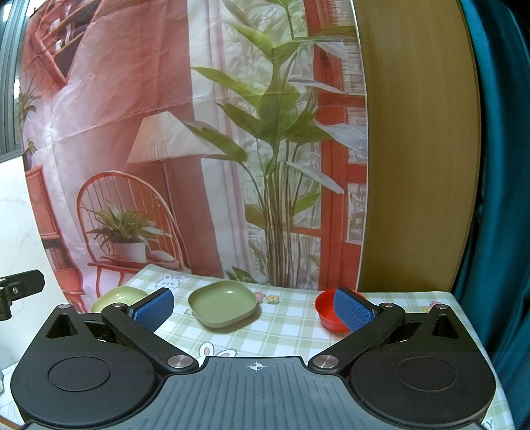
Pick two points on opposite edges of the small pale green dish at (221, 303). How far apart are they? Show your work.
True span ~ 14.6 cm
Edge pixels: (195, 315), (251, 291)
Span in the image = sqrt((251 - 195)**2 + (315 - 291)**2) = 61 px
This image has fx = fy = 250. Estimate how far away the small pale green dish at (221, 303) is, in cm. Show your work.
Depth = focal length * true span / span in the image = 250 * 14.6 / 61 = 59.8 cm
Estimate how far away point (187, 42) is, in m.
0.457
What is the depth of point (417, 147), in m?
0.474
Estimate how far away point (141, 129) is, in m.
0.566
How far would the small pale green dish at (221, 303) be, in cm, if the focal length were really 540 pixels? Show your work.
Depth = focal length * true span / span in the image = 540 * 14.6 / 61 = 129.2 cm
